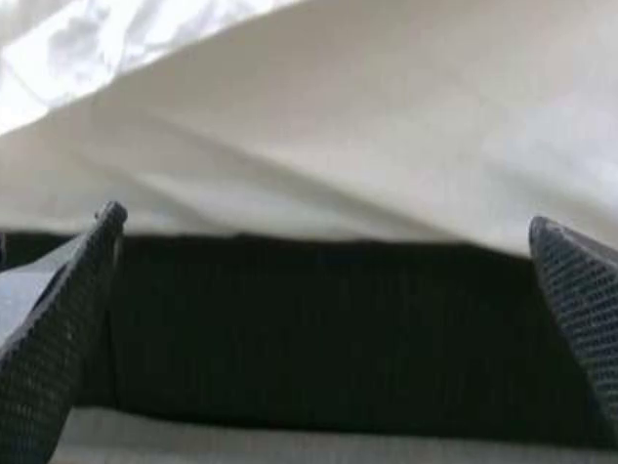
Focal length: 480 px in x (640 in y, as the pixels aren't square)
I want to know how far the spot at pixel column 524, row 335 is from the camera. Roughly is fine.
12 inches
Looking at this photo, would you say the spot at pixel column 221, row 63 is nearer to the camera than the spot at pixel column 344, row 327?
Yes
The spot at pixel column 479, row 399 and the spot at pixel column 279, row 115: which is further from the camera?
The spot at pixel column 479, row 399
Which is nearer to us in this shot, the spot at pixel column 48, row 221 or the spot at pixel column 94, row 8?
The spot at pixel column 94, row 8
Determine the distance from the spot at pixel column 524, row 335 to the spot at pixel column 94, row 8. Roughly is fine.
11 inches
